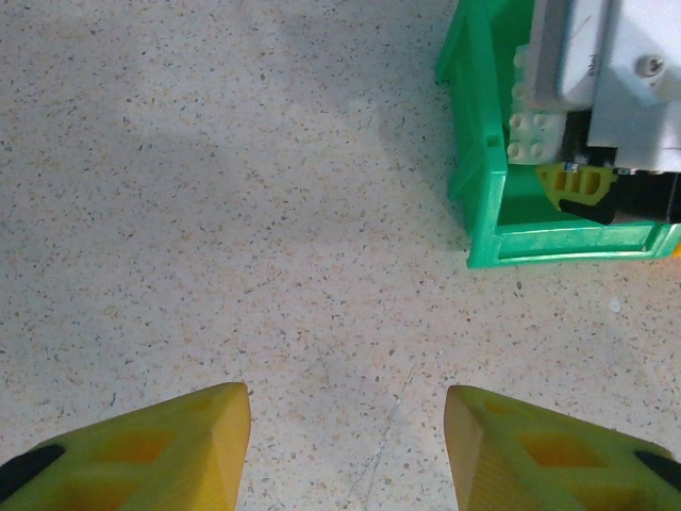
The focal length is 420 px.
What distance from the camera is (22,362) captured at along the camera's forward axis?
0.859 ft

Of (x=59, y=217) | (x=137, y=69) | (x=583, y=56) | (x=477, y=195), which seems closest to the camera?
(x=583, y=56)

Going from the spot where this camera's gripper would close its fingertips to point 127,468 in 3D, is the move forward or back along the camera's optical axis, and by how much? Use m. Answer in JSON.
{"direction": "back", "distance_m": 0.035}

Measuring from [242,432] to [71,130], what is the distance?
29.9cm

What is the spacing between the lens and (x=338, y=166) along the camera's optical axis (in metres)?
0.29

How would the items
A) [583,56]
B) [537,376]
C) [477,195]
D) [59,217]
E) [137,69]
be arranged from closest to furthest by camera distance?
1. [583,56]
2. [477,195]
3. [537,376]
4. [59,217]
5. [137,69]

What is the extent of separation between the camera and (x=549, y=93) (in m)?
0.12

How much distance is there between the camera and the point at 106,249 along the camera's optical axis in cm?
27.8

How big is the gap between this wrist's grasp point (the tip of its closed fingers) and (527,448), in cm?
3.9

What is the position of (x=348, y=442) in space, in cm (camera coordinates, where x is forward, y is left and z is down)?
(25.2, -0.5, 11.4)

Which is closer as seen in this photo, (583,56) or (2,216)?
(583,56)

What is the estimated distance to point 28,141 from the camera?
0.29 meters

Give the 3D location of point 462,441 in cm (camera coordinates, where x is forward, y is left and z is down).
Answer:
(8.1, -2.4, 3.7)

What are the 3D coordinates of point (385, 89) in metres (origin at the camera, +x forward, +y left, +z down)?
(0.302, -0.033, -0.121)

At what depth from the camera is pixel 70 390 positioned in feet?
0.85

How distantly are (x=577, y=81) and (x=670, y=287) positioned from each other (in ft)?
0.75

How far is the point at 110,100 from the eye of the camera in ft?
0.99

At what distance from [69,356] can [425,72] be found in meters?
0.31

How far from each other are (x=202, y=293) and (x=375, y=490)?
0.16 metres

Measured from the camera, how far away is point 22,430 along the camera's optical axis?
0.25 metres

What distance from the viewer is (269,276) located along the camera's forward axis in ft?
0.90

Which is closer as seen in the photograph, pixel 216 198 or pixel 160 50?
pixel 216 198

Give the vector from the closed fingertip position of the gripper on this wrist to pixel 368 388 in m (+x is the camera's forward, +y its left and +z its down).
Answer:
(0.166, -0.016, 0.049)

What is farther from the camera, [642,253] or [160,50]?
[160,50]

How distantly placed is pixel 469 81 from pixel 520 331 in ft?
0.52

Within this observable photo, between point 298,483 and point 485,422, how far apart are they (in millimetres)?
213

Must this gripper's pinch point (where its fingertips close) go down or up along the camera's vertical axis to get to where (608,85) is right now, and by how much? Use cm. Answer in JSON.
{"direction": "up", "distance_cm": 8.1}
